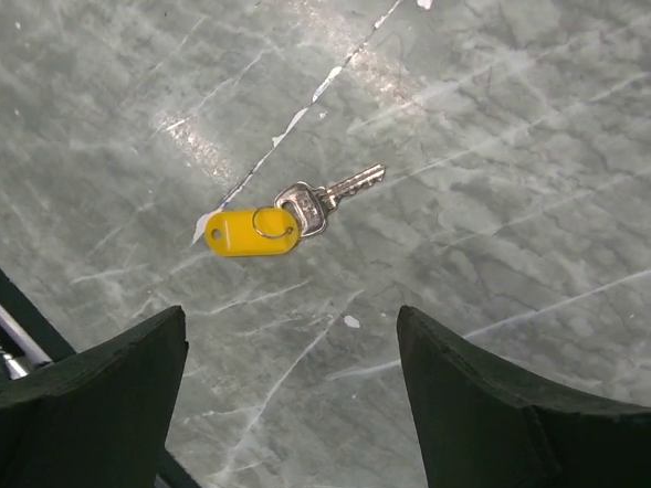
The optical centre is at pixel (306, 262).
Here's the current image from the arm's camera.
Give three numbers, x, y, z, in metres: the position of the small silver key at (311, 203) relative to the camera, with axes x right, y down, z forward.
(0.003, -0.028, 0.204)
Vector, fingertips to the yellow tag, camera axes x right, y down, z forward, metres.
(-0.013, -0.033, 0.056)
